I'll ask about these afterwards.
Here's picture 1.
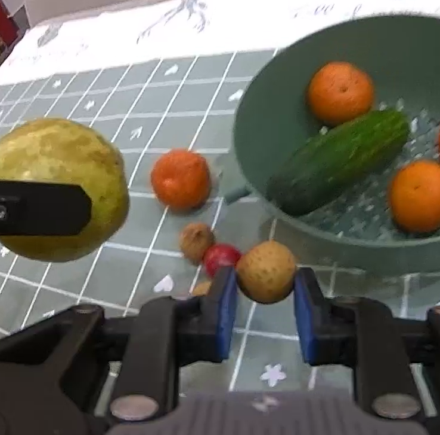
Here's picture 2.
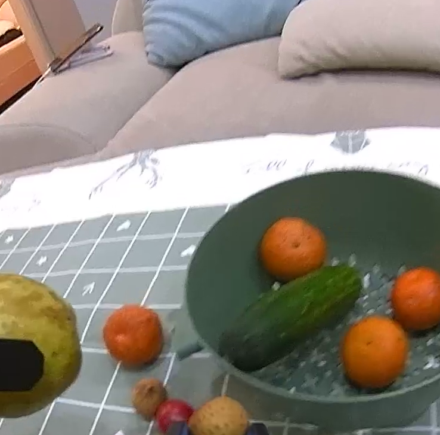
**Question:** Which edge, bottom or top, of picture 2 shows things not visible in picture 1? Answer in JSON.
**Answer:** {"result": "top"}

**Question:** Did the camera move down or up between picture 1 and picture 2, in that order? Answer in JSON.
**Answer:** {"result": "up"}

